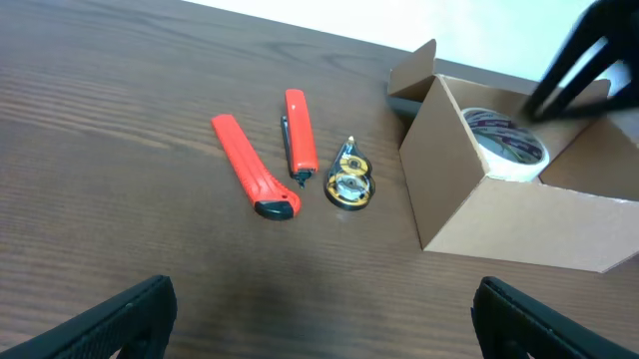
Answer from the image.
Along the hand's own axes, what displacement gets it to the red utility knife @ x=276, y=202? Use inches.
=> The gripper should go 1.5 inches left, 2.4 inches down and 6.3 inches forward.
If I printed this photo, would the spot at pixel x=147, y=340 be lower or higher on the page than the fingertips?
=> The spot at pixel x=147, y=340 is lower in the photo.
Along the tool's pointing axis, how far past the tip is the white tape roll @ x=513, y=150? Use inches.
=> Estimated 8.3 inches.
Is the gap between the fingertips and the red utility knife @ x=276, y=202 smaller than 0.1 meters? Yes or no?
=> no
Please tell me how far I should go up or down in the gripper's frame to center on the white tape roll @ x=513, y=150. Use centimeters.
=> The up/down offset of the white tape roll @ x=513, y=150 from the tool axis, in the end effector's frame, is 3.4 centimeters down.
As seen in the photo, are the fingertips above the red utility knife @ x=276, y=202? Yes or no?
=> No.
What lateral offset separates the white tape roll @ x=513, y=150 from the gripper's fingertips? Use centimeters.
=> Roughly 17.8 centimeters right.
